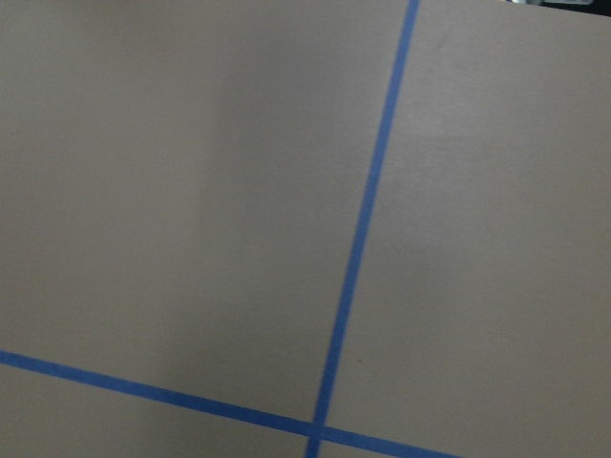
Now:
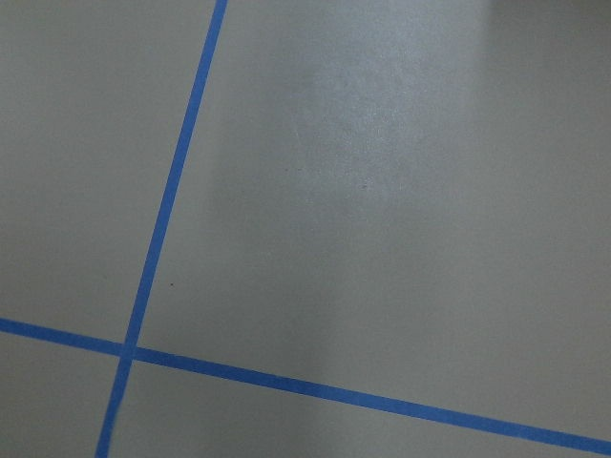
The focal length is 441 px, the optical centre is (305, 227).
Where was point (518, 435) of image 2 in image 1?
out of view
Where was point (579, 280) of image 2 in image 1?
out of view
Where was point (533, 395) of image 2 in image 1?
out of view
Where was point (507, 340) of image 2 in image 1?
out of view
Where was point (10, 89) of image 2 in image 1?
[137, 142]
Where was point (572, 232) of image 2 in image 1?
out of view
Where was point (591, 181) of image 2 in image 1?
out of view
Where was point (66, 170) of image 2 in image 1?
[195, 225]
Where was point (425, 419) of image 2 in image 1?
out of view
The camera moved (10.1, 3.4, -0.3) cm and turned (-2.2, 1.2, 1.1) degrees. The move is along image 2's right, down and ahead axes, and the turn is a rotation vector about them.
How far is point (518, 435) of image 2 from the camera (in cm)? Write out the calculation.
Same point in image 1: out of view, so can't triangulate
Estimated depth ≈ 33.4 cm
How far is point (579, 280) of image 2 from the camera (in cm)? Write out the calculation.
Same point in image 1: out of view, so can't triangulate
Estimated depth ≈ 35.3 cm
